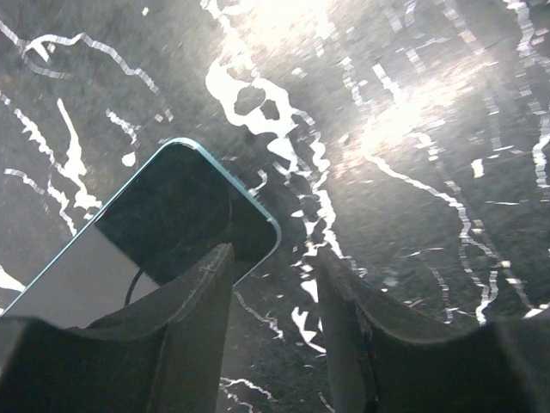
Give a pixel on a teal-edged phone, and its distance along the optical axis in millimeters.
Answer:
(170, 228), 182 millimeters

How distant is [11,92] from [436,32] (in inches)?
7.38

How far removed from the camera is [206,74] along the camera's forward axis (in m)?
0.163

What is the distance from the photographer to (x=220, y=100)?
16.6 cm

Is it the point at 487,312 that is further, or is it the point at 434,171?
the point at 487,312

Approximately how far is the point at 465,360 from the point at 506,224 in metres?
0.175

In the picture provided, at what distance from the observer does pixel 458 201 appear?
0.180 m

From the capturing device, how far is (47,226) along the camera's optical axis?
185 mm

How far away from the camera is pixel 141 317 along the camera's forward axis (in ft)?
0.250

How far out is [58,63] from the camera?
162 mm

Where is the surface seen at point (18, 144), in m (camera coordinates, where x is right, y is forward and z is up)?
(-0.119, 0.173, 0.029)

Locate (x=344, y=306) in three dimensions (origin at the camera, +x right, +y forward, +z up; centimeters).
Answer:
(1.6, 8.5, -2.3)

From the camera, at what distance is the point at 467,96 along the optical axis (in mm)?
165

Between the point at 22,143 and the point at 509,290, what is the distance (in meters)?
0.253

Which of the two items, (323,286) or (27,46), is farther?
(27,46)

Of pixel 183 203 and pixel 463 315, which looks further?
pixel 463 315

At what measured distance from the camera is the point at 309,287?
0.194 meters

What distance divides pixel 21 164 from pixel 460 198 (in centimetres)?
21.0
